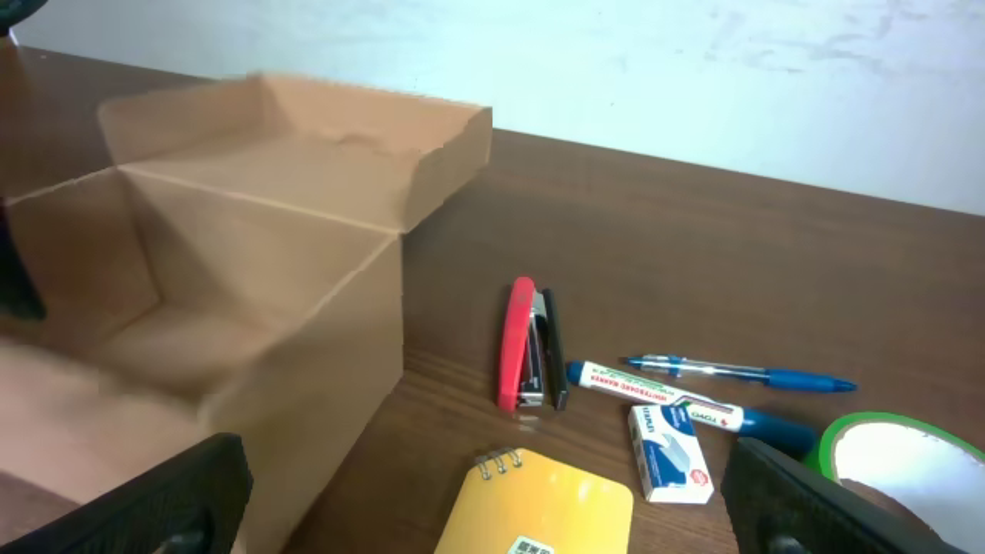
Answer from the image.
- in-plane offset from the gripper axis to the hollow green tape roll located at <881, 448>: right: 19.5 cm, down: 10.9 cm
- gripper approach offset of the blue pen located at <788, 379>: 18.5 cm
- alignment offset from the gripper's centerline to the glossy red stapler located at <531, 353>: right: 2.5 cm, down: 9.9 cm
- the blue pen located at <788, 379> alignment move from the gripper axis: right: 18.7 cm, down: 11.6 cm
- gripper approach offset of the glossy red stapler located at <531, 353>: 18.8 cm
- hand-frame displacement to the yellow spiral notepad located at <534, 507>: right: 2.1 cm, down: 12.5 cm, forward: 9.6 cm
